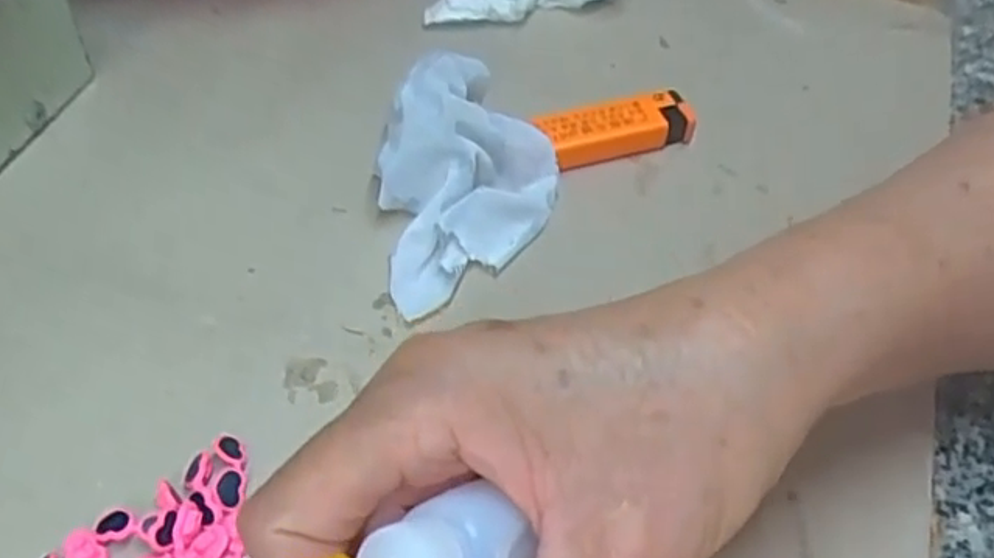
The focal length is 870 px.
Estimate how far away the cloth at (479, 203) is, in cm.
31.5
